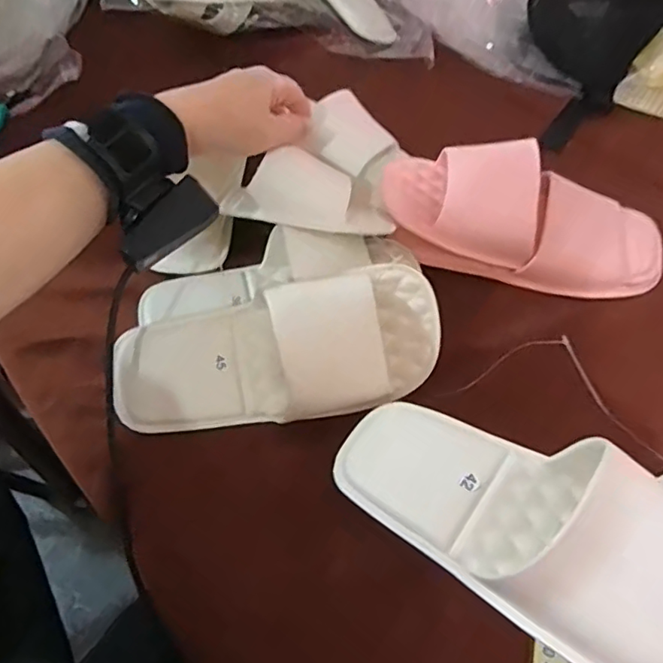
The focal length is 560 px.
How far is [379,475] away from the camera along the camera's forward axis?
350mm

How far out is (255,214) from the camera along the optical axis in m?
0.45

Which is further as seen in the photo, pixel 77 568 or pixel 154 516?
pixel 77 568

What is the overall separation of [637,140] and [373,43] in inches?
12.39

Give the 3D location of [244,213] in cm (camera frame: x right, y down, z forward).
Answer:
(-7.1, -9.4, 44.8)

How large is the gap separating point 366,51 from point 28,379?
1.780 ft

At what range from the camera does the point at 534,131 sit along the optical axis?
64.9cm

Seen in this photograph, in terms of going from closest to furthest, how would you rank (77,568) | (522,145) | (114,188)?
(114,188) < (522,145) < (77,568)

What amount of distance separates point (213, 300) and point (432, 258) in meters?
0.19

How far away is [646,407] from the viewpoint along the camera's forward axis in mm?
459

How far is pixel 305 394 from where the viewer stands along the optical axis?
0.37m

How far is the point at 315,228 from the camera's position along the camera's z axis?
464mm

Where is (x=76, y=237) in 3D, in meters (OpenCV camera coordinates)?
(-0.159, -0.058, 0.336)

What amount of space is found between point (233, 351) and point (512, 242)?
0.25 metres

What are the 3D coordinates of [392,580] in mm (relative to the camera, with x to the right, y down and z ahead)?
(42, 175, 391)

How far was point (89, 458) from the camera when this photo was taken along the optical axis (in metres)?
0.38

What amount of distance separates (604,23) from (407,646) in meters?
0.69

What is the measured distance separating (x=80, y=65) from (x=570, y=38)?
56.2 centimetres

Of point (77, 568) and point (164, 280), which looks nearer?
point (164, 280)

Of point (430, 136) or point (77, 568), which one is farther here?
point (77, 568)

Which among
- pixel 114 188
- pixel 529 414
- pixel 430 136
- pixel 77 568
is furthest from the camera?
pixel 77 568

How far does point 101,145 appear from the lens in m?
0.33

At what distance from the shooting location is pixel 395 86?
0.67 metres
